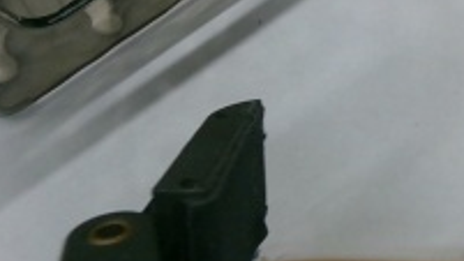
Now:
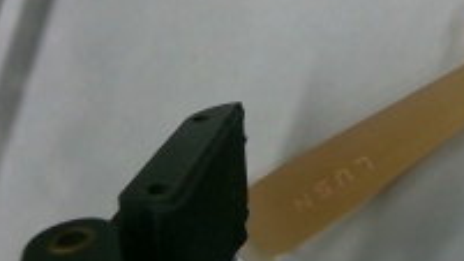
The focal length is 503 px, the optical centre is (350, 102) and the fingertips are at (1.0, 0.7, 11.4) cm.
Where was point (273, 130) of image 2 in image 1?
[320, 228]
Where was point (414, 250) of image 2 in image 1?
out of view
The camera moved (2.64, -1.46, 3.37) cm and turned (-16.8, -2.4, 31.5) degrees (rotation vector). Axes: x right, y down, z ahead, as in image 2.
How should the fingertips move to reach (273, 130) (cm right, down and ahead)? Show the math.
Same point in image 1: (320, 228)
Lens distortion: small
Without the rotation = (320, 228) rotated by (16.8, 2.4, -31.5) degrees = (370, 77)
Shift in x = 370 - 273 = 97 px
Pixels from centre = 370 - 350 = 20 px
Depth = (focal length · move right - pixels from centre · move ahead) / shift = (503 · 2.64 - 20 · 3.37) / 97 = (1327.92 - 67.4) / 97 = 1260.52 / 97 = 13.0 cm
Right of the camera = (x - centre x) · depth / focal length = (273 - 350) · 13.0 / 503 = -2.0 cm
Down from the camera = (y - centre y) · depth / focal length = (130 - 102) · 13.0 / 503 = 0.7 cm
From the fingertips = (right, down, depth) - fingertips = (-2.0, 0.7, 13.0) - (1.0, 0.7, 11.4) = (-3.0, 0.0, 1.6) cm
Between the fingers? no
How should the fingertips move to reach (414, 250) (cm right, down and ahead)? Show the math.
Same point in image 1: out of view, so can't triangulate
Estimated depth ≈ 12.5 cm
Right of the camera = (x - centre x) · depth / focal length = (414 - 350) · 12.5 / 503 = 1.6 cm
Down from the camera = (y - centre y) · depth / focal length = (250 - 102) · 12.5 / 503 = 3.7 cm
From the fingertips = (right, down, depth) - fingertips = (1.6, 3.7, 12.5) - (1.0, 0.7, 11.4) = (0.6, 3.0, 1.1) cm
Between the fingers? no
